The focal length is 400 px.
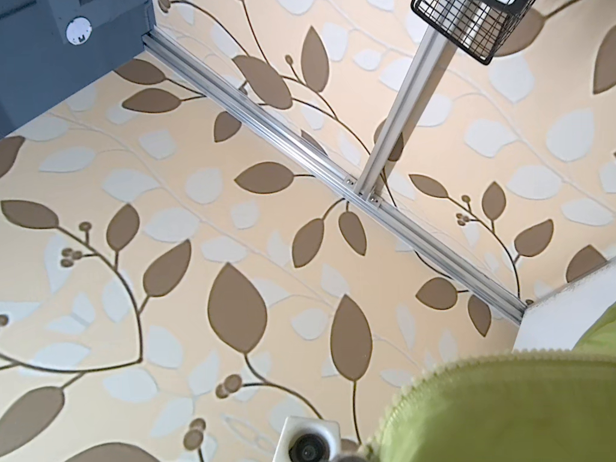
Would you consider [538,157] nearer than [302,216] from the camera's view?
Yes

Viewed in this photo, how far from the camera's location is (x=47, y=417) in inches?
24.48

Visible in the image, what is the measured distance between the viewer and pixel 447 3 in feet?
1.19

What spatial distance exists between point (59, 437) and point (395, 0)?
725 mm

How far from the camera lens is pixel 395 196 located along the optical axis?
2.704 feet

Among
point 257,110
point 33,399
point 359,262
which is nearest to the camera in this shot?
point 33,399

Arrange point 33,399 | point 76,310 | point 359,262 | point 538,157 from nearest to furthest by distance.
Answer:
point 538,157, point 33,399, point 76,310, point 359,262

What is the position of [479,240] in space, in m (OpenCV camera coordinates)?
(0.344, 0.016, 0.756)

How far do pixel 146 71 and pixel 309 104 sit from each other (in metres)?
0.35

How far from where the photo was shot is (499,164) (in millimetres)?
621

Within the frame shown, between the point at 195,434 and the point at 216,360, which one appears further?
the point at 216,360

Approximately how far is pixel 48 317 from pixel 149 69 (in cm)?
50.0

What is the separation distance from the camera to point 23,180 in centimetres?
77.7

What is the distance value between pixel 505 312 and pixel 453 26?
2.058ft

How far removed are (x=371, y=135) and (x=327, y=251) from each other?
225 mm

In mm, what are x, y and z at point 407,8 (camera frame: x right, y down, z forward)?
(141, -284, 565)

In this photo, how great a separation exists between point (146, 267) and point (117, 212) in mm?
107

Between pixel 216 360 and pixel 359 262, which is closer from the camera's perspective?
pixel 216 360

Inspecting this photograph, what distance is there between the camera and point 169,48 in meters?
0.94

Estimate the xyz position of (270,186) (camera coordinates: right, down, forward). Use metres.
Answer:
(-0.065, -0.081, 0.859)

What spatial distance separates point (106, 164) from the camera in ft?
2.69

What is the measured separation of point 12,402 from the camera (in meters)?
0.62

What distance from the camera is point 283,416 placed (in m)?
0.66
